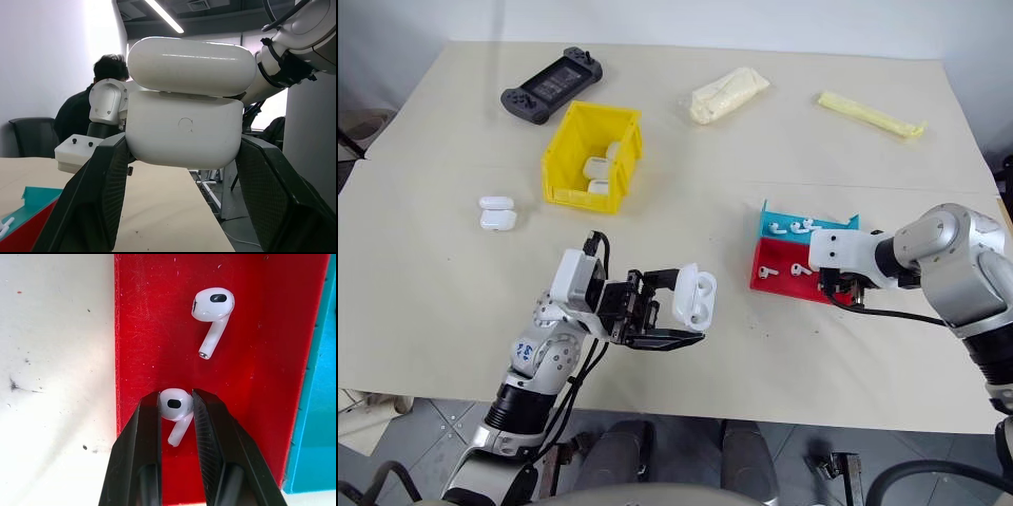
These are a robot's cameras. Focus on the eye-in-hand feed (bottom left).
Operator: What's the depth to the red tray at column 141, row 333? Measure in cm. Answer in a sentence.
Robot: The distance from the camera to the red tray at column 141, row 333 is 10.3 centimetres.
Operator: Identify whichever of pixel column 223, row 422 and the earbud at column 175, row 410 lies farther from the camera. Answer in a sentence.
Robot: Measured from the camera, the farther of pixel column 223, row 422 and the earbud at column 175, row 410 is the earbud at column 175, row 410.
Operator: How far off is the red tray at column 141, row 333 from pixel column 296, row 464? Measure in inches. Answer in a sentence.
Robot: A straight line from pixel column 296, row 464 to the red tray at column 141, row 333 would be 3.7 inches long.
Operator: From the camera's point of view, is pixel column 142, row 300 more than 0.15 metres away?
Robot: No.
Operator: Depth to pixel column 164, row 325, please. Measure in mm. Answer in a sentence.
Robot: Pixel column 164, row 325 has a depth from the camera of 103 millimetres.
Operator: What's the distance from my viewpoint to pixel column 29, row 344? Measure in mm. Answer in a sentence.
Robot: The z-distance from the camera to pixel column 29, row 344 is 102 millimetres.
